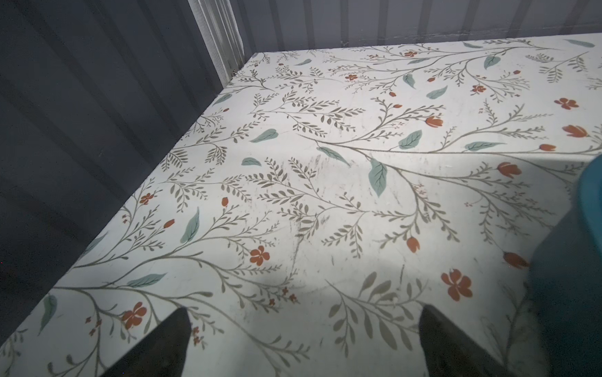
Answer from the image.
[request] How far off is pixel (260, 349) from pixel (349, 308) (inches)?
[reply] 2.2
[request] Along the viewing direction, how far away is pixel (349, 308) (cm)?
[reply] 13.9
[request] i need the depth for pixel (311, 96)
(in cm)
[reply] 29.4
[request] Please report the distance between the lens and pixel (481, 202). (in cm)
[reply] 16.6
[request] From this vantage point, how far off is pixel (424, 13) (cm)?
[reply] 32.1
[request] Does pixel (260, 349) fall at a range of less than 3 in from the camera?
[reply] No.
